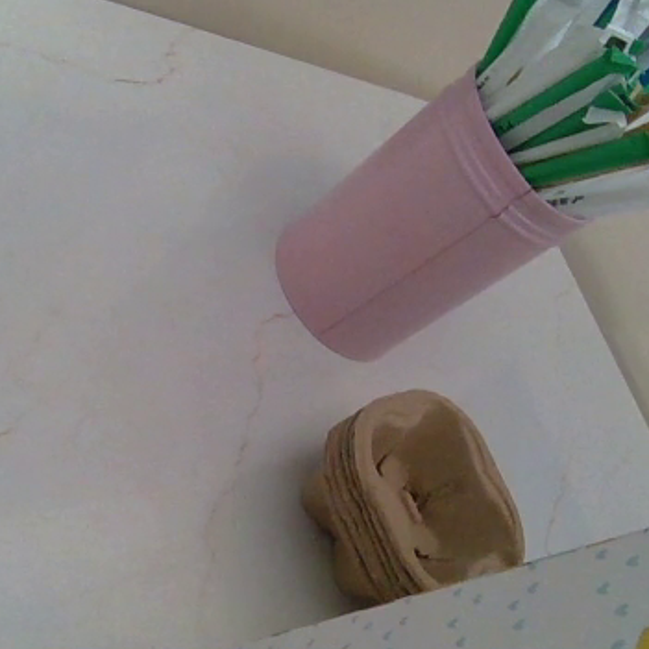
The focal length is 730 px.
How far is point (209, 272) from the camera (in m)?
0.416
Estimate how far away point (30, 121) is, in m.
0.380
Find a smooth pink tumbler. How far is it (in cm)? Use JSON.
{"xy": [439, 215], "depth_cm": 37.0}
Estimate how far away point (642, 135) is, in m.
0.293
